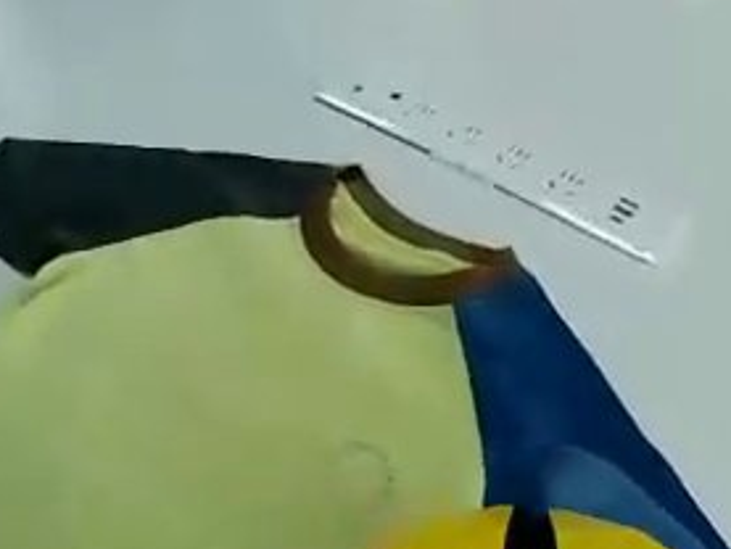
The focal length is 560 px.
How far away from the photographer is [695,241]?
30.1 cm

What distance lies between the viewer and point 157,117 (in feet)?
1.437

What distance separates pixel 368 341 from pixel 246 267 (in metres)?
0.088

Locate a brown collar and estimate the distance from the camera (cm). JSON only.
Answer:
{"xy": [402, 267], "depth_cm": 30.4}

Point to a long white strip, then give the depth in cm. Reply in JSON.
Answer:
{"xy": [508, 170], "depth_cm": 35.7}

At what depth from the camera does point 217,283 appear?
310mm

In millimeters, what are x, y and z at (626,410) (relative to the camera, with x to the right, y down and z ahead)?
(120, 66, 235)

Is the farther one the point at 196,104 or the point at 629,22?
the point at 629,22

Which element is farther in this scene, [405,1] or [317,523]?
[405,1]

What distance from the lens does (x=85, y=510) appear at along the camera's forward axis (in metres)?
0.231

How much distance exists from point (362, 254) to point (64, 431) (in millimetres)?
196

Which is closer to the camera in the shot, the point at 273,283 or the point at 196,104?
the point at 273,283

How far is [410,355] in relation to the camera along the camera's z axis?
0.268m

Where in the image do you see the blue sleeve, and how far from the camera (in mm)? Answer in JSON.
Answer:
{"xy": [573, 407], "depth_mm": 239}

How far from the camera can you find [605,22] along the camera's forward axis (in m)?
0.506

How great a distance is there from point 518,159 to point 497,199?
1.73 inches

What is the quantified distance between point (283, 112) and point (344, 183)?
111 millimetres

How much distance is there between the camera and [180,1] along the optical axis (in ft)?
2.015

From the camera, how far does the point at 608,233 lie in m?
0.313

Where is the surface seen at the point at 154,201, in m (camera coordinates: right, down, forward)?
(-0.148, -0.047, 0.364)
